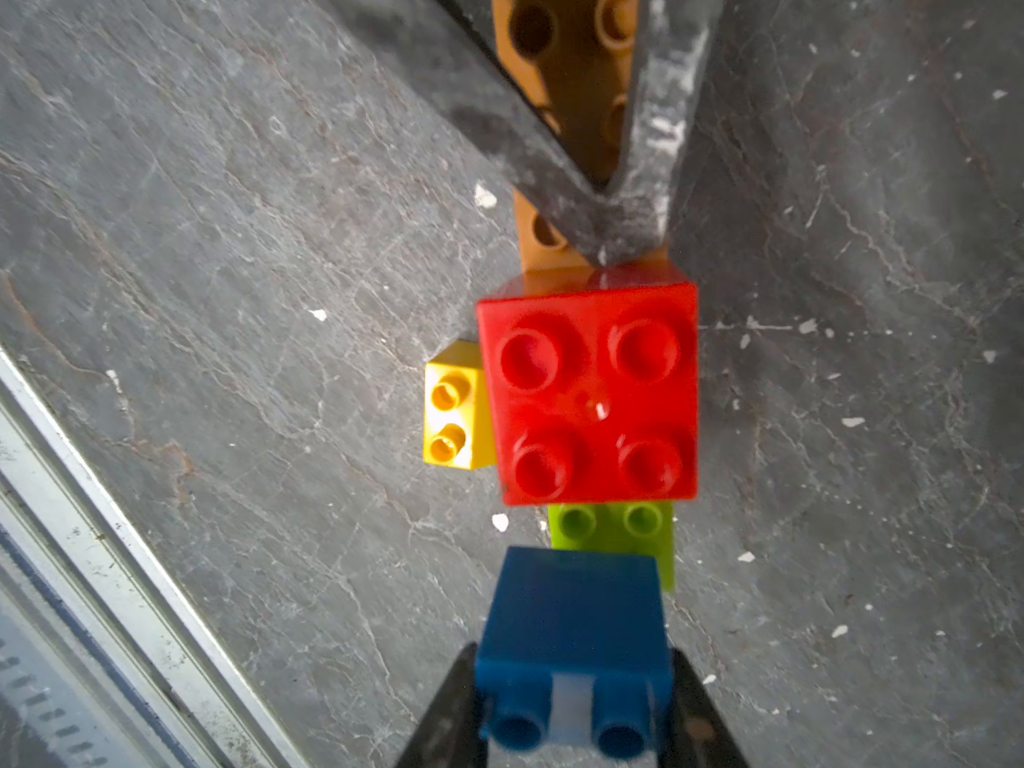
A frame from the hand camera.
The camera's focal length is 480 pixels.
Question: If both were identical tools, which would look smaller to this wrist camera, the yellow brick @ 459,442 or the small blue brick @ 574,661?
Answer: The yellow brick

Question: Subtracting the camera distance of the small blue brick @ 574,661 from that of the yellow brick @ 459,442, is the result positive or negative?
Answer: Positive

